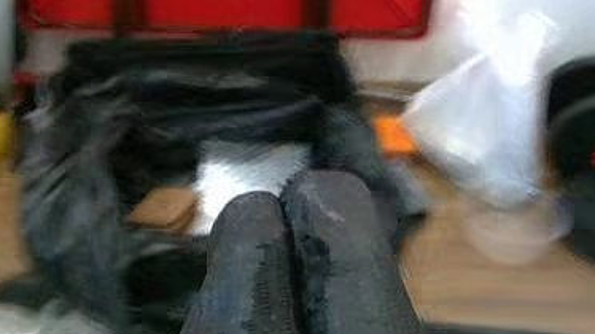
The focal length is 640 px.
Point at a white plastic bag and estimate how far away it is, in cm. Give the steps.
Pixel: (474, 121)
Opposite edges: (468, 190), (483, 10)
Apparent span = √((483 - 468)² + (190 - 10)²) = 181 px
Actual span ≈ 35.3 cm
Depth = focal length × actual span / apparent span = 640 × 35.3 / 181 = 124.8 cm
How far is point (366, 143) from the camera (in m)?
0.909
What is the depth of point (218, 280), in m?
0.078
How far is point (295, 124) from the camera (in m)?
0.975
